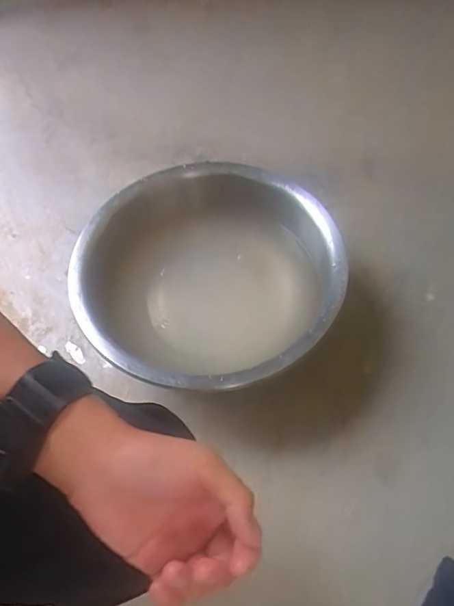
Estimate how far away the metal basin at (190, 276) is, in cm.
63.5
